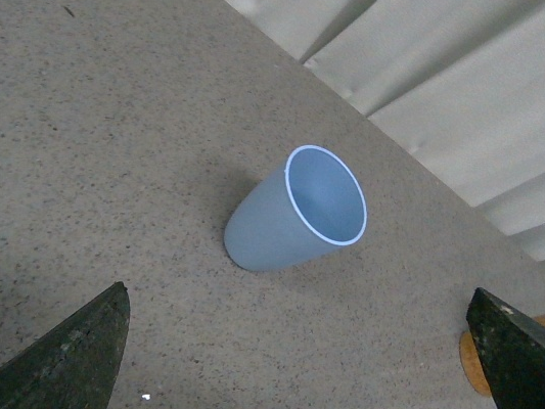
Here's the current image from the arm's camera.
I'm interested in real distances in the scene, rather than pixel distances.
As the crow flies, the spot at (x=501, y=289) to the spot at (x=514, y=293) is 4 cm.
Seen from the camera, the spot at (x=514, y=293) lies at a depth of 68 cm.
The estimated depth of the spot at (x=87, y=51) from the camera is 35 cm.
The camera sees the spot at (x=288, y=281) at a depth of 38 cm.
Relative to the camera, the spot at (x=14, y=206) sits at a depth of 26 cm.
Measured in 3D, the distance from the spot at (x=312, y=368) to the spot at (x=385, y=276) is 17 cm.
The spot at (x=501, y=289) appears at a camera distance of 65 cm.
